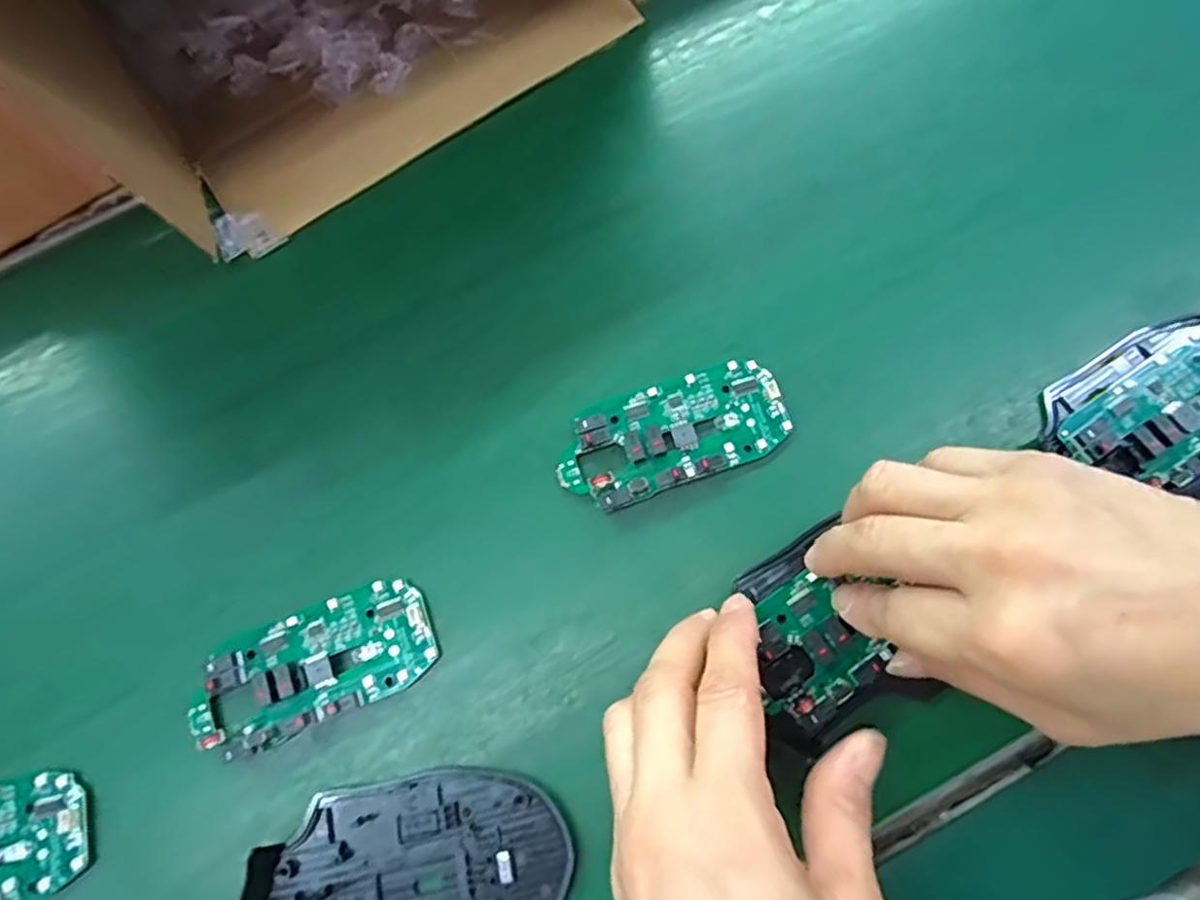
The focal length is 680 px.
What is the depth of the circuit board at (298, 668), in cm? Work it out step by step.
Edges: (188, 721), (431, 617)
True size ≈ 10.6 cm
Apparent size = √((431 − 188)² + (721 − 617)²) = 264 px
Distance from the camera = focal length × true size ÷ apparent size = 680 × 10.6 ÷ 264 = 27.3 cm
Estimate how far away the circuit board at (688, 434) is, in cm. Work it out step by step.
Edges: (554, 475), (782, 394)
True size ≈ 10.3 cm
Apparent size = √((782 − 554)² + (475 − 394)²) = 242 px
Distance from the camera = focal length × true size ÷ apparent size = 680 × 10.3 ÷ 242 = 28.9 cm
